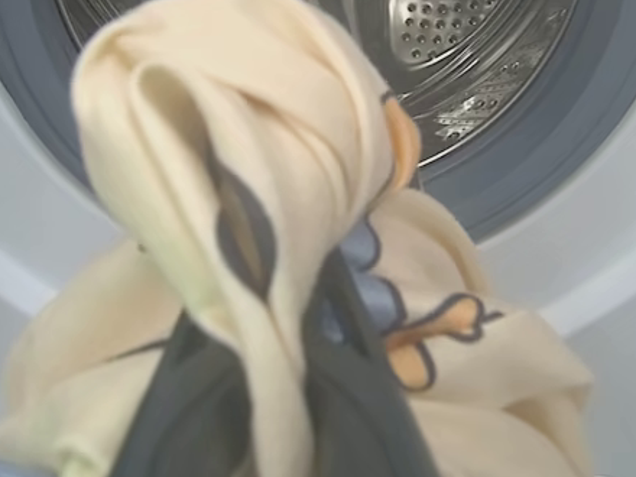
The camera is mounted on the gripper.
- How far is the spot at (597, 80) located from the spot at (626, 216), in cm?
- Approximately 8.8 cm
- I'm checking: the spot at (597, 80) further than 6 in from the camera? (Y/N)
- Y
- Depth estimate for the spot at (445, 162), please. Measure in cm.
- Approximately 41.0 cm
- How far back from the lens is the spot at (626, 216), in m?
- Approximately 0.398 m
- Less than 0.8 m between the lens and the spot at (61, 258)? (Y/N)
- Y
